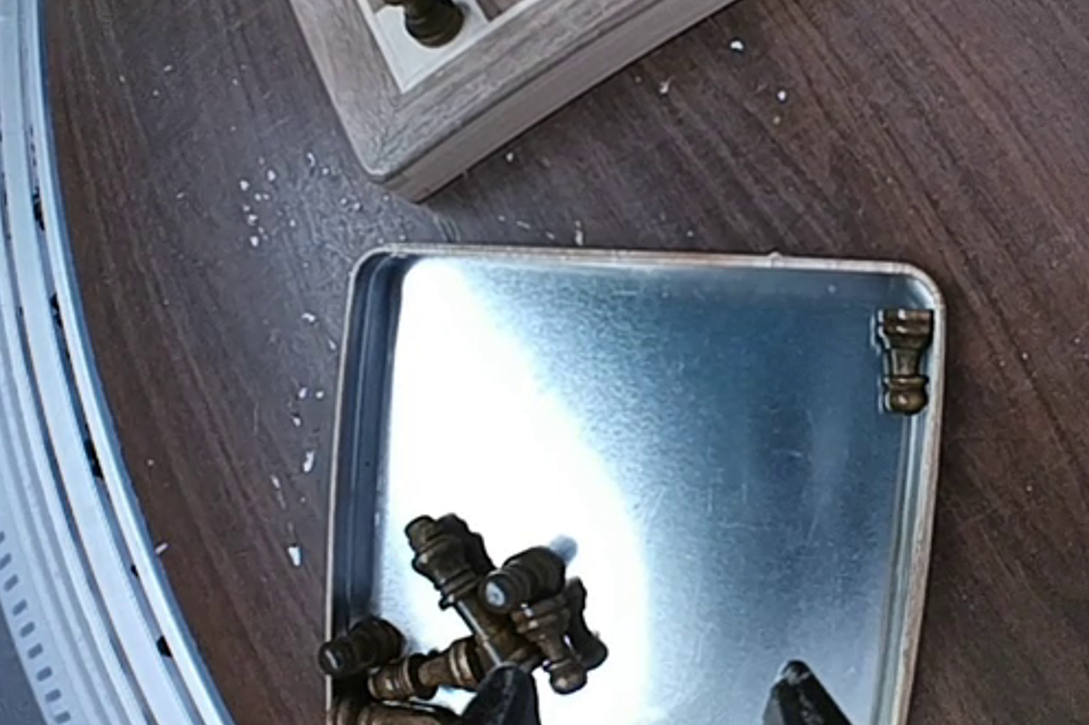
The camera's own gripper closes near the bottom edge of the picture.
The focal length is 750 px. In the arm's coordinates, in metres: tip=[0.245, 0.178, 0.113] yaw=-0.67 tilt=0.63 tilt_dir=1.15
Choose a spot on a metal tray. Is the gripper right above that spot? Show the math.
Metal tray: at (803, 436)
Spot straight below the gripper: (716, 573)
Offset right in the image ≈ 0.024 m
Offset up in the image ≈ 0.037 m
Image right, in the arm's axes = (cos(yaw), sin(yaw)) = (cos(-0.67), sin(-0.67)) = (0.784, -0.621)
Image up, in the arm's axes = (-sin(yaw), cos(yaw)) = (0.621, 0.784)
Move = offset right · image right + offset up · image up = 0.024 · (0.784, -0.621) + 0.037 · (0.621, 0.784) = (0.042, 0.014) m
Target = tip + move = (0.245, 0.178) + (0.042, 0.014) = (0.287, 0.192) m
Distance to move = √(0.042² + 0.014²) = 0.044 m
Lined up (within 0.02 m)? 0.044 ≥ 0.02, so no
